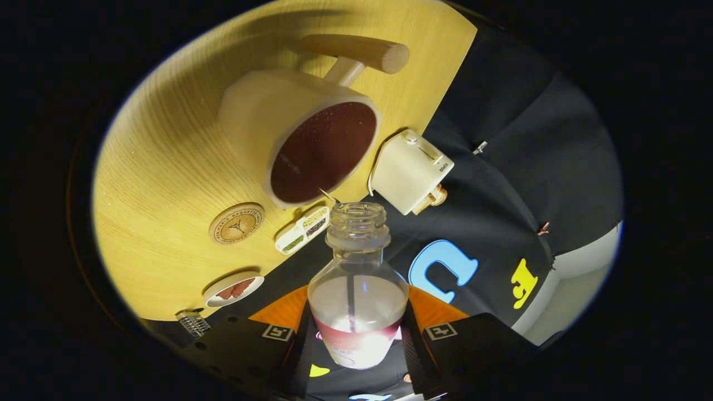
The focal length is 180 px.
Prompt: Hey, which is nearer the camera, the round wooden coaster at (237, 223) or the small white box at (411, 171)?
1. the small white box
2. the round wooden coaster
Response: 2

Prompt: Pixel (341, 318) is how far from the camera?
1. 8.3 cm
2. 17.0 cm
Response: 1

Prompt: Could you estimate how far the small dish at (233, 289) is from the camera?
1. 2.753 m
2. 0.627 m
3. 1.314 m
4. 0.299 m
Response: 4

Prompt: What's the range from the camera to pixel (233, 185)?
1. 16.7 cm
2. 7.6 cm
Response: 1

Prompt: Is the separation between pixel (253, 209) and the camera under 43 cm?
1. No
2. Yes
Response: 2

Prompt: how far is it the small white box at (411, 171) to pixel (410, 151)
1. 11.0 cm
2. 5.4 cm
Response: 2

